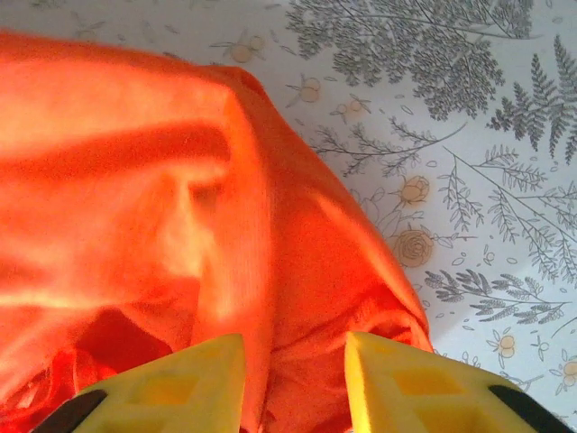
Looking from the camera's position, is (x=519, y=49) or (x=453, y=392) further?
(x=519, y=49)

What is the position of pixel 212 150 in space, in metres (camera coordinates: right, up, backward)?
(-0.035, 0.029, -0.156)

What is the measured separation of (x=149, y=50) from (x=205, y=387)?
20.5 cm

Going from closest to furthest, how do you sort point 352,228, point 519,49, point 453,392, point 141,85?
point 453,392, point 141,85, point 352,228, point 519,49

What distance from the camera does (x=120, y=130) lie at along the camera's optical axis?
15.5cm

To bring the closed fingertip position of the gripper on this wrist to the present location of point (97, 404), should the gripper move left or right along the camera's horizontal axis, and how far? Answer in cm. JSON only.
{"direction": "left", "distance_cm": 3.4}

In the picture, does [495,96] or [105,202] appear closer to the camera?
[105,202]

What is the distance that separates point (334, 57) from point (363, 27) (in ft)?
0.083

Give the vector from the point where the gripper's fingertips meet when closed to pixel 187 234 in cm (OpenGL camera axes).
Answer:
(-5.2, 2.6, -7.9)

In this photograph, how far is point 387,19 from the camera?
0.215m

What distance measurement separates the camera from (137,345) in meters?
0.202

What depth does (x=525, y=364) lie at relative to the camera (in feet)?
0.846

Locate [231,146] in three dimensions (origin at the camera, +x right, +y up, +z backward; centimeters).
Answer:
(-2.6, 3.1, -15.5)

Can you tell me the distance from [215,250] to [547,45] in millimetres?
245

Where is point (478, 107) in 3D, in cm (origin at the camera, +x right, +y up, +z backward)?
(12.2, 7.1, -22.7)

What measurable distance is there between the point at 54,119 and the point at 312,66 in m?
0.142

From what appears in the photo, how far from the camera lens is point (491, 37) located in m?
0.222

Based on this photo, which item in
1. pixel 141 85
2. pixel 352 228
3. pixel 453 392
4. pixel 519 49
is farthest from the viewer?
pixel 519 49

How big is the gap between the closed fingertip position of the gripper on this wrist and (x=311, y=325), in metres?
0.121

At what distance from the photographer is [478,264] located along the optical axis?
243mm

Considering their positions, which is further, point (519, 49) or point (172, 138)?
point (519, 49)

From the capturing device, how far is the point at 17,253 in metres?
0.166

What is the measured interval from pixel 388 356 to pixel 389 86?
0.189m

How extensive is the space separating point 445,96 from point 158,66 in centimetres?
17.5

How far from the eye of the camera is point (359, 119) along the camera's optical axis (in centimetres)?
22.3

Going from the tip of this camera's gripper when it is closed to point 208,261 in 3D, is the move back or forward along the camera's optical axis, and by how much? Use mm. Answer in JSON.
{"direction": "forward", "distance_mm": 77}

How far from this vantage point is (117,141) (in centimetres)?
15.6
